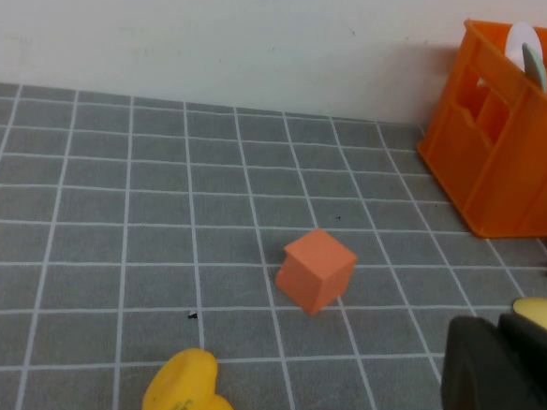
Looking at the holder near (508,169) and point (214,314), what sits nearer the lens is point (214,314).
